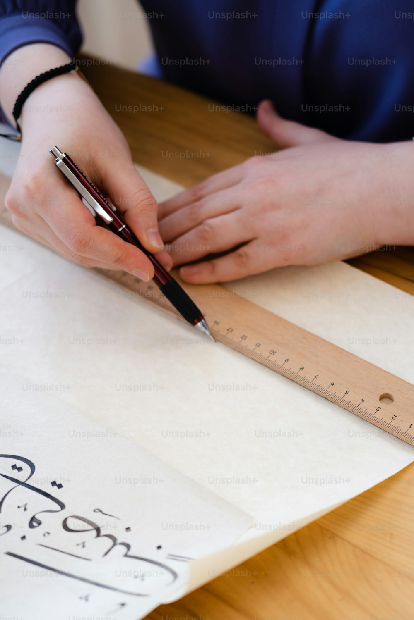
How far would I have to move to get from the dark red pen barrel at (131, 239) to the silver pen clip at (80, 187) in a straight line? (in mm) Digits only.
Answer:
40
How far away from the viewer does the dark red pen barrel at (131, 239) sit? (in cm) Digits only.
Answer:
44.6
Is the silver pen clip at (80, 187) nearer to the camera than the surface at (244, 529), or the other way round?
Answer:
surface at (244, 529)
